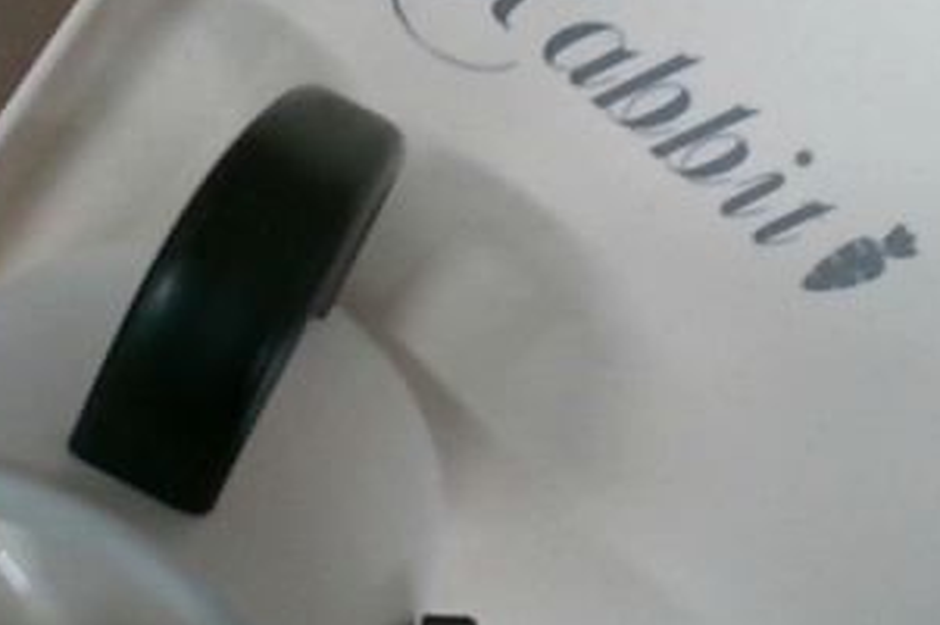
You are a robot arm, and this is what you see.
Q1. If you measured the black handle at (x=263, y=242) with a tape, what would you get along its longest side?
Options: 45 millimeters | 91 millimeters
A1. 45 millimeters

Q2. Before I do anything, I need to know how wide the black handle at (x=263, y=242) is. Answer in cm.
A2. 1.5 centimeters

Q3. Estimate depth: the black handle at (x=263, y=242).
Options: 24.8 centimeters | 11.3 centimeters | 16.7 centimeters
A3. 11.3 centimeters

